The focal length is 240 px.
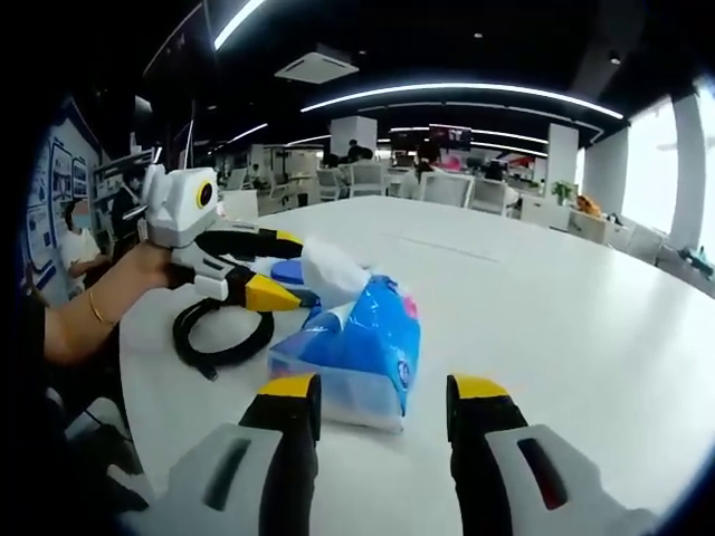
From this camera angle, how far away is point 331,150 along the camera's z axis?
5.015 m

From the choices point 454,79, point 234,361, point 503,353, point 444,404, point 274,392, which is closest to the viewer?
point 274,392

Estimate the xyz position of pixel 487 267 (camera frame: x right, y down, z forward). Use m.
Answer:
(0.203, -0.012, 0.400)

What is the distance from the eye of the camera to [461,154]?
11.102ft

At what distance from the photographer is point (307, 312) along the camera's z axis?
26.9cm

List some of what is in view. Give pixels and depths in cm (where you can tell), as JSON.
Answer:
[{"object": "blue tissue pack", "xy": [355, 348], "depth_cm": 13.6}, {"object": "coiled black cable", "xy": [219, 332]}, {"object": "white table", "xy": [537, 302], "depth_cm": 29.3}]

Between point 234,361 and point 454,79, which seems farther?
point 454,79

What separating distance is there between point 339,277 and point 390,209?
74.3cm

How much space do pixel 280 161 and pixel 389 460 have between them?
611.6 cm

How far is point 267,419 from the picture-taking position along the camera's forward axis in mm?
67

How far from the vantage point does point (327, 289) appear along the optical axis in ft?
0.596

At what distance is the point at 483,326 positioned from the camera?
248 millimetres

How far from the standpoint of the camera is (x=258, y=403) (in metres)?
0.075

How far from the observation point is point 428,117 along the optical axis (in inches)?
180.09

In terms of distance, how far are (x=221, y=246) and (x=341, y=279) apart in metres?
0.148

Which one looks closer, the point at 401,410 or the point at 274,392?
the point at 274,392

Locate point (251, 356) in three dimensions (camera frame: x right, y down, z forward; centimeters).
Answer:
(-12.0, 8.0, 19.5)

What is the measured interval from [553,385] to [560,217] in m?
3.341
